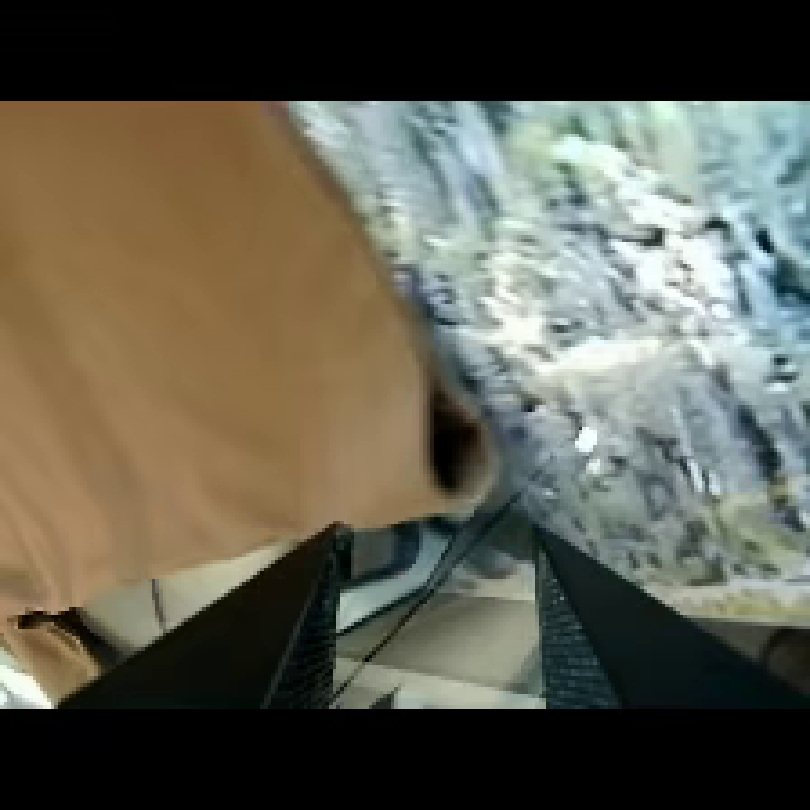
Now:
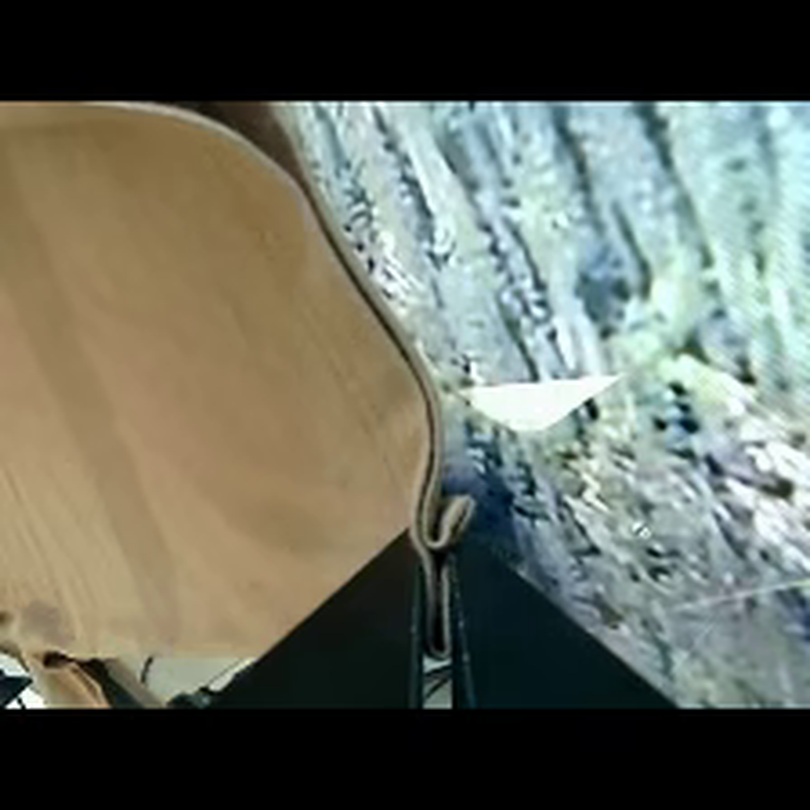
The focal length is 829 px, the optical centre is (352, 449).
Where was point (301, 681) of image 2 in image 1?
on the gripper
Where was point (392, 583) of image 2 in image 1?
on the gripper
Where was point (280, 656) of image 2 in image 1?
on the gripper
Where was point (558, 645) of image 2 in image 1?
on the gripper
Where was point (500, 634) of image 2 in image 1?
on the gripper
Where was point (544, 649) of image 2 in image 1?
on the gripper
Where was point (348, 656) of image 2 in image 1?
on the gripper
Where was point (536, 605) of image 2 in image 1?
on the gripper
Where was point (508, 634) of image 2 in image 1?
on the gripper
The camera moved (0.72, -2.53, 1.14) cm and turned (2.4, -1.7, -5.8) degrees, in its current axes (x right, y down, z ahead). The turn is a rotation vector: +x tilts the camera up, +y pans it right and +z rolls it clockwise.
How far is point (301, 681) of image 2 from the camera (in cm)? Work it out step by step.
Match in image 1: it moves with the camera, so can't triangulate
Depth ≈ 10.3 cm
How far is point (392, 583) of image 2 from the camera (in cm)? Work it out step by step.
Match in image 1: it moves with the camera, so can't triangulate
Depth ≈ 13.4 cm
